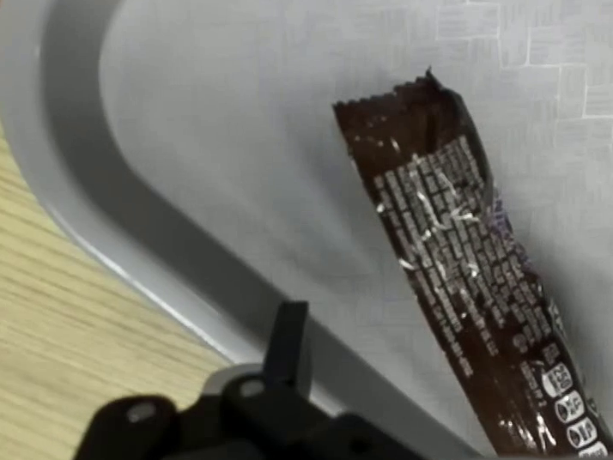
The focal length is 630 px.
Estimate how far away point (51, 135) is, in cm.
15.6
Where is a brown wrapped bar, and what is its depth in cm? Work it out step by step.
Pixel: (458, 276)
Endpoints: (418, 304), (526, 255)
Size in the image = √((526 − 418)² + (304 − 255)²) = 119 px
Physical size ≈ 3.1 cm
Depth = focal length × physical size ÷ size in the image = 630 × 3.1 ÷ 119 = 16.4 cm
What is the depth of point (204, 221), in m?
0.177
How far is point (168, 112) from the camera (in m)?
0.170
